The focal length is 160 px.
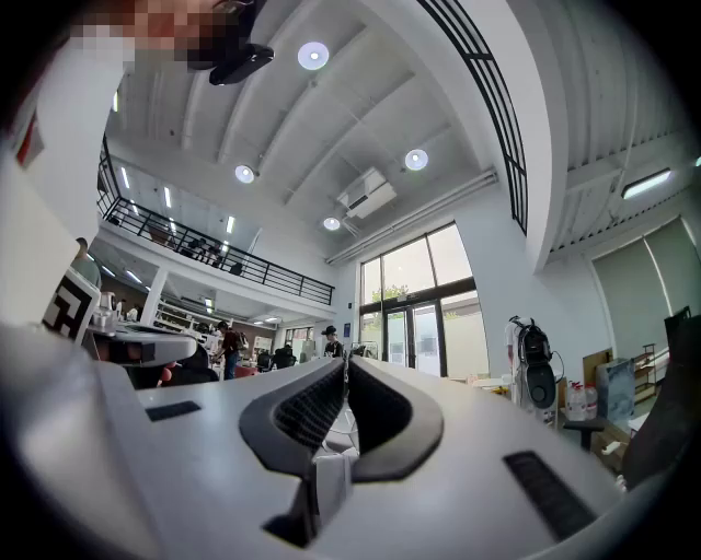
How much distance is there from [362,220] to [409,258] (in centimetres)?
218.7

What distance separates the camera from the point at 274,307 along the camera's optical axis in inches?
197.96

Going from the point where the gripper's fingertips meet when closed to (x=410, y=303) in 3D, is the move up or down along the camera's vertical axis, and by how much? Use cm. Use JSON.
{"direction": "down", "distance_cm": 65.1}

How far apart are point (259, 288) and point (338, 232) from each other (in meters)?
3.728

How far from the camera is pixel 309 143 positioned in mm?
3696

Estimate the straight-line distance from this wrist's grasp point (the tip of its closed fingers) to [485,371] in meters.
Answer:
4.146

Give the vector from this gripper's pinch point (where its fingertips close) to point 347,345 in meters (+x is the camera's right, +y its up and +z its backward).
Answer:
(-0.088, -2.083, -4.878)

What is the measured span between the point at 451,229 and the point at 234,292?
20.354 ft

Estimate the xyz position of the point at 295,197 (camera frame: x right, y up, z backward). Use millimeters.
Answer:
(-1933, 2801, -5245)

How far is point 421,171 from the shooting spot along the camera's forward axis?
4041 millimetres

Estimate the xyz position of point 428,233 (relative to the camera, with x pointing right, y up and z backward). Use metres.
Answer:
(2.310, 1.311, -4.525)

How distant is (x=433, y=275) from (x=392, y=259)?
1.509 meters

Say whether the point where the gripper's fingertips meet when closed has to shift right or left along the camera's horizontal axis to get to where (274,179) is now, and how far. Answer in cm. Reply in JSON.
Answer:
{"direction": "left", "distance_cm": 250.2}

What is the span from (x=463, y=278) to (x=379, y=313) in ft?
8.341

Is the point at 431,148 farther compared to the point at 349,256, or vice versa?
the point at 349,256

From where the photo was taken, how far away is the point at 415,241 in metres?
4.803

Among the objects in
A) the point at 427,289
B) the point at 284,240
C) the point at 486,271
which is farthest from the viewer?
the point at 284,240

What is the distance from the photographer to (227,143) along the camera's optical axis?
11.039 ft

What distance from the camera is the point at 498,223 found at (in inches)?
115.18

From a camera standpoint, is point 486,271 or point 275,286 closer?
point 486,271

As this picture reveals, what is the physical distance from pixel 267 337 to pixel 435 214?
8386 millimetres

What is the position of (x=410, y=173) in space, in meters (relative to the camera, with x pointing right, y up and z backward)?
(1.724, 3.035, -4.163)

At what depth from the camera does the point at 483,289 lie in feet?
9.581

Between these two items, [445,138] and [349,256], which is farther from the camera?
[349,256]

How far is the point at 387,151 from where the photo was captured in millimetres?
3719

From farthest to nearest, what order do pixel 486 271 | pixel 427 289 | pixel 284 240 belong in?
pixel 284 240, pixel 427 289, pixel 486 271

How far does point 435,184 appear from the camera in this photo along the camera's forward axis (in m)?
4.199
